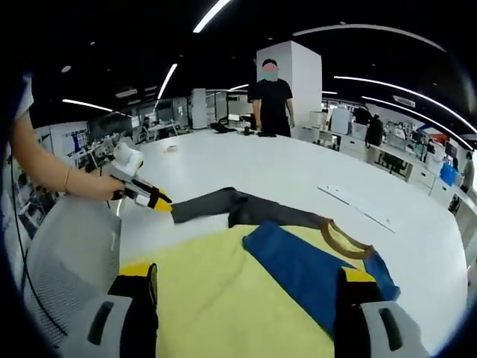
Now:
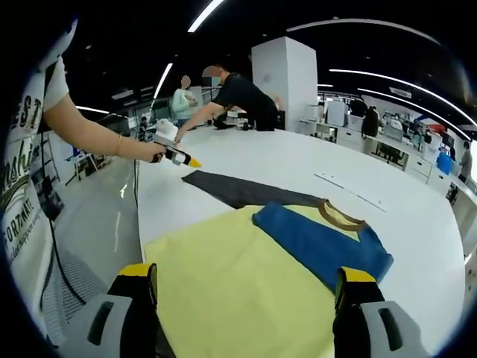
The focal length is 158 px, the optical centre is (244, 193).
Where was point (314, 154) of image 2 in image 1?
[317, 164]
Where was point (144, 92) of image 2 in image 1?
[148, 92]
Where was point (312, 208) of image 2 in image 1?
[314, 230]
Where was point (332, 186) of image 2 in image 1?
[337, 201]
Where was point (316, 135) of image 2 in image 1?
[318, 142]
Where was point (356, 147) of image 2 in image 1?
[359, 156]
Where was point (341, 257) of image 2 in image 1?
hidden
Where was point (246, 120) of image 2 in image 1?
[248, 124]
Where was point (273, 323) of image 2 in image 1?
out of view
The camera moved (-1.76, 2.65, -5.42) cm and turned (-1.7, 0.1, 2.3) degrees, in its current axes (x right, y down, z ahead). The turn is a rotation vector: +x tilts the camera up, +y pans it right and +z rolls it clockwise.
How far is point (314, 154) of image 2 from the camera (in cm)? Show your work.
In image 1: (317, 164)
Lens distortion: too large to triangulate
Depth by eye ≈ 73.2 cm
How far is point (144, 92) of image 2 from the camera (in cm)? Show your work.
In image 1: (148, 92)
Lens distortion: too large to triangulate
Depth by eye ≈ 417.4 cm
